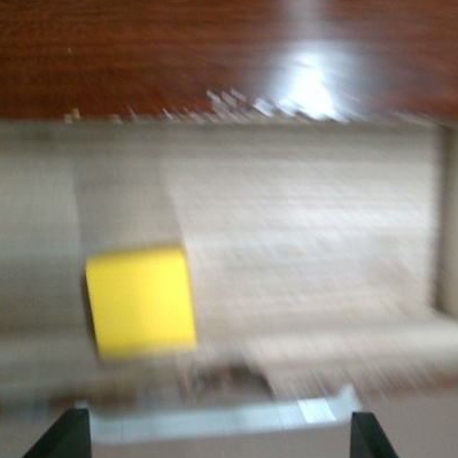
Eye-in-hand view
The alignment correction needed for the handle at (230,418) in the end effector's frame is 2 mm to the left and 33 mm down.
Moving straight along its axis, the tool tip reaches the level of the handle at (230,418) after 72 mm.
